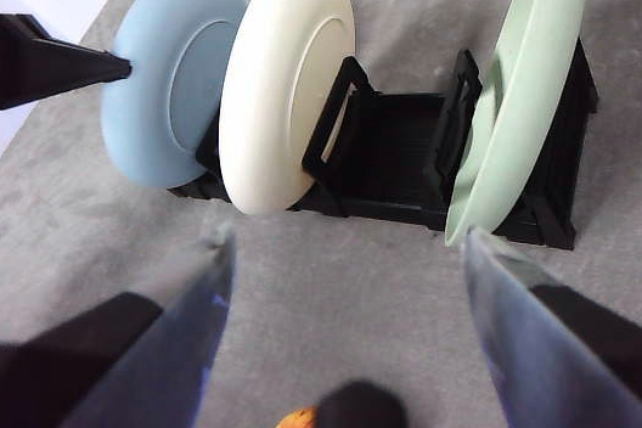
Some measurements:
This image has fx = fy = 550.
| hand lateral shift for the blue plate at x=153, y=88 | Left: 151 millimeters |
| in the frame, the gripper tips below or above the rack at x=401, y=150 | Below |
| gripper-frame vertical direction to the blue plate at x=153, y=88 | Down |
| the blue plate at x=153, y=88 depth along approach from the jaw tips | 291 millimeters |
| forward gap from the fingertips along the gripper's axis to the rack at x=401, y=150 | 308 millimeters |
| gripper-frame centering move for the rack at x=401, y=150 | Right: 43 millimeters and down: 105 millimeters |
